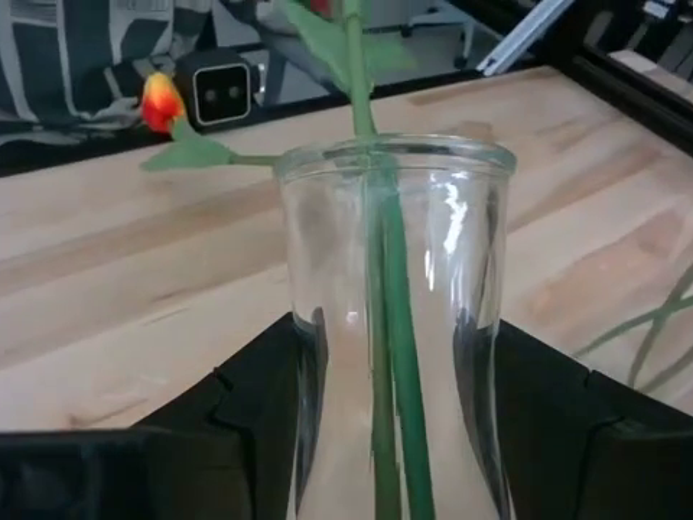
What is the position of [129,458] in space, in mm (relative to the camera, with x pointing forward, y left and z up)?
(36, 16, -15)

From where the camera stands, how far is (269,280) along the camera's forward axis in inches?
10.98

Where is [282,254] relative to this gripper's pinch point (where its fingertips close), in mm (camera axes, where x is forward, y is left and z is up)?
(185, 52, 21)

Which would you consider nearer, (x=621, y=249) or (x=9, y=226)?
(x=9, y=226)

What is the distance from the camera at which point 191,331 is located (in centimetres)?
24.9

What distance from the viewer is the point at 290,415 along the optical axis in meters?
0.085

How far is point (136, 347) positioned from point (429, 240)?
20.0cm

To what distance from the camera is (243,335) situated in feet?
0.830

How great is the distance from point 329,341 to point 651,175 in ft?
1.505

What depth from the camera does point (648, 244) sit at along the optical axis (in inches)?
14.26

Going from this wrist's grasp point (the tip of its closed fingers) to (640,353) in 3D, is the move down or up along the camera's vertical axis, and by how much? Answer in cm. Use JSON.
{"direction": "down", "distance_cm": 4.1}

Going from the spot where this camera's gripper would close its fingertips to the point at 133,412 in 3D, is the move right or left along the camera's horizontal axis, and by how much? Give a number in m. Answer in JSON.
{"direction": "left", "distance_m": 0.110}

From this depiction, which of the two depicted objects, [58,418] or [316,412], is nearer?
[316,412]

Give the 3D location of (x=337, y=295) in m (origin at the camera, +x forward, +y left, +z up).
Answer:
(0.090, 0.002, -0.007)

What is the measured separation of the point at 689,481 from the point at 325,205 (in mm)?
66

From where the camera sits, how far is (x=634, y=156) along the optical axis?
1.476 ft

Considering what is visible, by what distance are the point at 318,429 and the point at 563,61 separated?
59.8 centimetres

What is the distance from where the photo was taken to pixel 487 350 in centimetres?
9.0

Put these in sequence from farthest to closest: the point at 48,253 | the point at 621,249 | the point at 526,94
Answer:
1. the point at 526,94
2. the point at 621,249
3. the point at 48,253

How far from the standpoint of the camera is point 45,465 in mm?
34

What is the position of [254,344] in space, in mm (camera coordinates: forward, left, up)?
(86, 17, -15)

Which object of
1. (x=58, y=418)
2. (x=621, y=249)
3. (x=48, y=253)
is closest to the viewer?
(x=58, y=418)

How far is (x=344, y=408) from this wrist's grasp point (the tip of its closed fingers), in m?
0.027

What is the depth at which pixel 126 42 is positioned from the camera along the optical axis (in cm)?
76.1

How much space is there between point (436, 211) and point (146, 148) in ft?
1.019

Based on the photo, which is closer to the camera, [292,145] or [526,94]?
[292,145]

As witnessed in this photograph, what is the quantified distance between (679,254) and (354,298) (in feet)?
1.231
